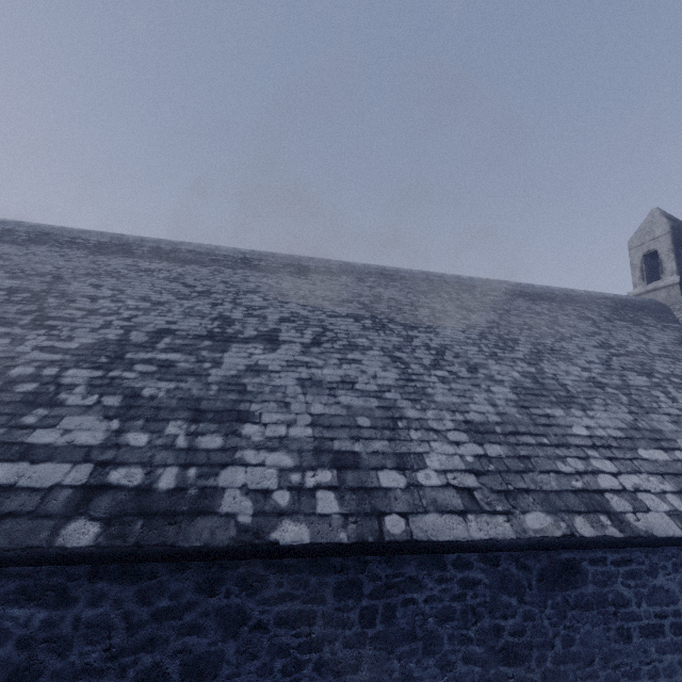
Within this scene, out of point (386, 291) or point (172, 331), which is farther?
point (386, 291)

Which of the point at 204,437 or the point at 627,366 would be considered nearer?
the point at 204,437

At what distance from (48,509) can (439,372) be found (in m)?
5.95

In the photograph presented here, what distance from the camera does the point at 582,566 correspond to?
4.29m

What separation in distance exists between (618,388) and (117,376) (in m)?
9.58

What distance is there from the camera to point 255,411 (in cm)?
501

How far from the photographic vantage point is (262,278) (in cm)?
959

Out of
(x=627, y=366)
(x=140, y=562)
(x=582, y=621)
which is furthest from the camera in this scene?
(x=627, y=366)

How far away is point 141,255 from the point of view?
9.82m

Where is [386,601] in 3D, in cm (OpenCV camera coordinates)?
(50, 289, 378)

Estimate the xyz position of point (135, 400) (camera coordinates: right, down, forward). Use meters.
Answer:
(-2.90, 0.84, 4.82)

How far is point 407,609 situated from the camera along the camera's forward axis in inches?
150

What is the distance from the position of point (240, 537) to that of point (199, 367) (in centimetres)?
301

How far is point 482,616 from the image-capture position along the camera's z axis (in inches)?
155

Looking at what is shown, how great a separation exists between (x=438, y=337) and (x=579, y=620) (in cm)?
519

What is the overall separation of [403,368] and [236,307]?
13.2 feet

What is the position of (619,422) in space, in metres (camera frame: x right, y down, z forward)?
(5.13, 1.50, 6.28)

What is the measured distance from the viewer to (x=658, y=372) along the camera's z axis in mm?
8227

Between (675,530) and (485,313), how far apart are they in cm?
616

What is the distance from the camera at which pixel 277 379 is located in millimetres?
5688

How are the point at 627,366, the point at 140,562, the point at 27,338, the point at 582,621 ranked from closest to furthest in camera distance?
1. the point at 140,562
2. the point at 582,621
3. the point at 27,338
4. the point at 627,366

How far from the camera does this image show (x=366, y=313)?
27.9 ft

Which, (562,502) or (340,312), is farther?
(340,312)
